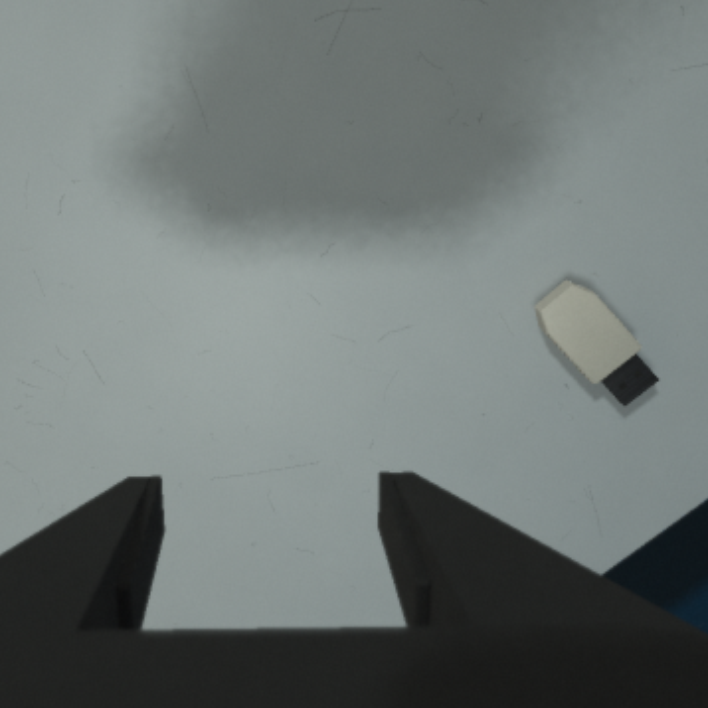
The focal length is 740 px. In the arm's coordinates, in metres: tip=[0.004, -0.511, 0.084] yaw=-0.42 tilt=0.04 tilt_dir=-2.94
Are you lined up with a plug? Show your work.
Plug: pixel (594, 341)
Where the gripper would land: (277, 313)
Error right in the image ≈ 0.088 m
Error up in the image ≈ -0.008 m
Image right, in the arm's axes = (cos(yaw), sin(yaw)) = (cos(-0.42), sin(-0.42)) = (0.913, -0.408)
Image up, in the arm's axes = (-sin(yaw), cos(yaw)) = (0.408, 0.913)
Move = error right * image right + error up * image up = 0.088 * (0.913, -0.408) + (-0.008) * (0.408, 0.913) = (0.077, -0.043) m
New position = tip + move = (0.004, -0.511) + (0.077, -0.043) = (0.081, -0.554) m
Length of the move = sqrt(0.077^2 + (-0.043)^2) = 0.088 m
Lined up (within 0.02 m)? 0.088 >= 0.02, so no
